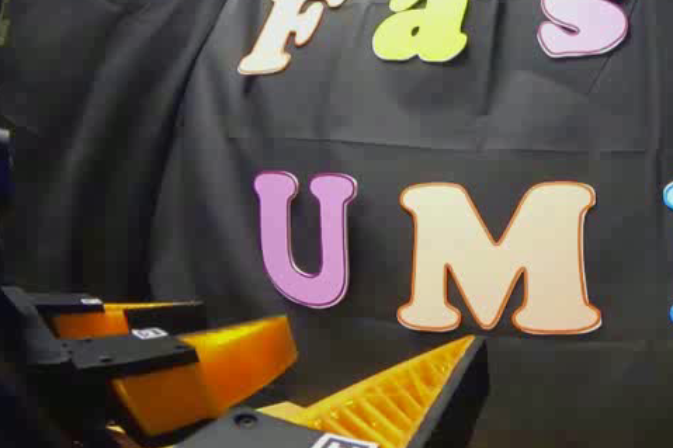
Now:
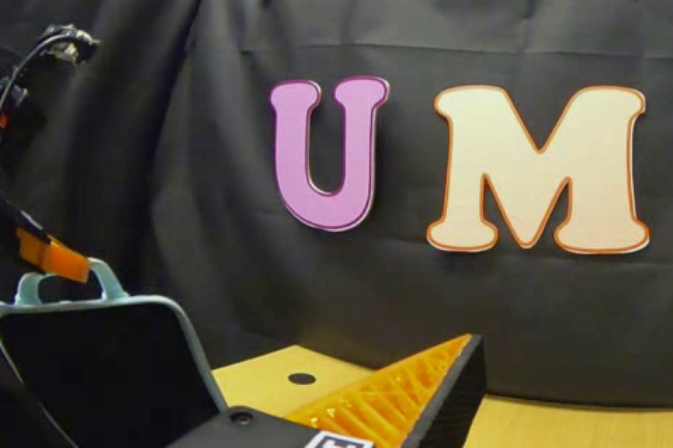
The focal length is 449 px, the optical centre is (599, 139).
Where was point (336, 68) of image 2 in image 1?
[311, 162]
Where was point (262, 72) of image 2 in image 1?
[245, 158]
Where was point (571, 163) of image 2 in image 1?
[526, 254]
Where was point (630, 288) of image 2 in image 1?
[585, 364]
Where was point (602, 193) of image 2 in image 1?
[555, 280]
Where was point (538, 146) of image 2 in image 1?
[495, 239]
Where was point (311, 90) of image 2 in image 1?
[289, 181]
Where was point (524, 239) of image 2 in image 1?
[485, 321]
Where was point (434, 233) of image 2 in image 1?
[404, 315]
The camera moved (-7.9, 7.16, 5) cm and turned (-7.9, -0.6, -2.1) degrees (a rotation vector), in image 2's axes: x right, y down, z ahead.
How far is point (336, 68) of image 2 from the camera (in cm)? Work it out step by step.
Same point in image 1: (311, 162)
Lens distortion: too large to triangulate
Depth ≈ 73.2 cm
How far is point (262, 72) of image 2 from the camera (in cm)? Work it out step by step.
Same point in image 1: (245, 158)
Lens distortion: too large to triangulate
Depth ≈ 73.1 cm
